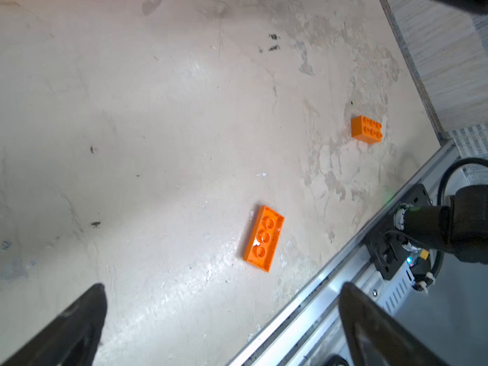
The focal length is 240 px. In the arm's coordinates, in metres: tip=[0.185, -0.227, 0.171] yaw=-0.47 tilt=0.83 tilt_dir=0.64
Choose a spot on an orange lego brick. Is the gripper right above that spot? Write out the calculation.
Orange lego brick: pixel (264, 239)
Where the gripper would land: (155, 252)
Error right in the picture ≈ 0.125 m
Error up in the picture ≈ 0.008 m
Picture right, in the arm's axes = (cos(yaw), sin(yaw)) = (cos(-0.47), sin(-0.47)) = (0.892, -0.453)
Picture up, in the arm's axes = (-sin(yaw), cos(yaw)) = (0.453, 0.892)
Move = error right × picture right + error up × picture up = 0.125 × (0.892, -0.453) + 0.008 × (0.453, 0.892) = (0.115, -0.049) m
Goal = tip + move = (0.185, -0.227) + (0.115, -0.049) = (0.300, -0.276) m
Length of the move = √(0.115² + (-0.049)²) = 0.125 m
Lined up (within 0.02 m)? 0.125 ≥ 0.02, so no
